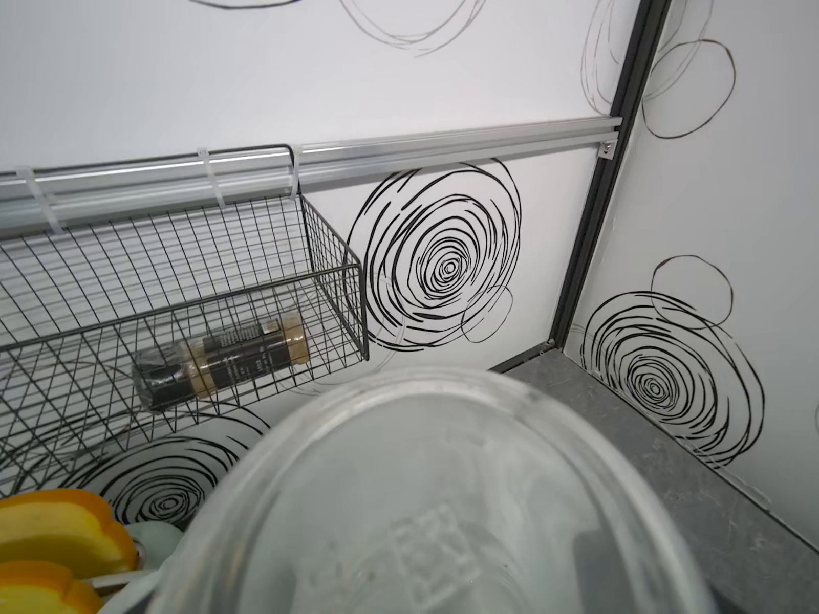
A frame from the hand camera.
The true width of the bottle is 1.5 inches.
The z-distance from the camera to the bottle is 8.9 inches.
